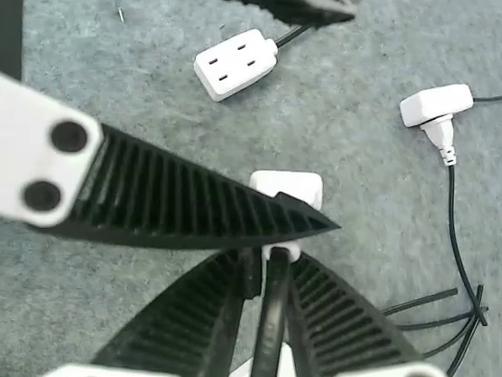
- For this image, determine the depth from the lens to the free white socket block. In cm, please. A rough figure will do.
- 27 centimetres
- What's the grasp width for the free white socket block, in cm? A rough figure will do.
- 3 centimetres
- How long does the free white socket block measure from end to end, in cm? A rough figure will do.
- 6 centimetres
